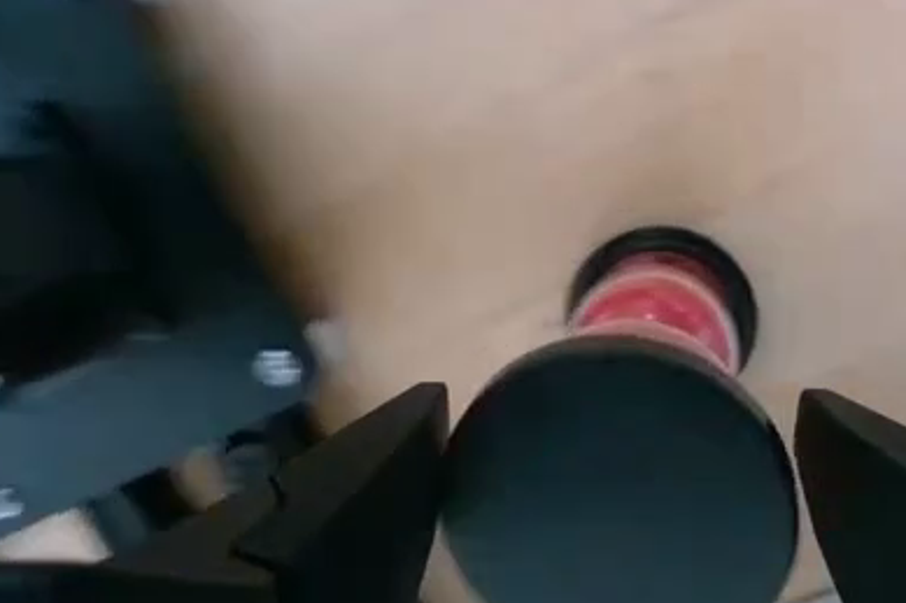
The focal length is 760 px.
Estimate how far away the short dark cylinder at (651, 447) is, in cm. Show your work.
Real size ≈ 4.3 cm
Edges: (450, 447), (783, 447)
Size in pixels = 783 - 450 = 333 px
Distance = focal length * real size / size in pixels = 760 * 4.3 / 333 = 9.8 cm
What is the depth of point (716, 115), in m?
0.18
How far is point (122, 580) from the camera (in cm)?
3.9
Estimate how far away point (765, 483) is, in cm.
9.5
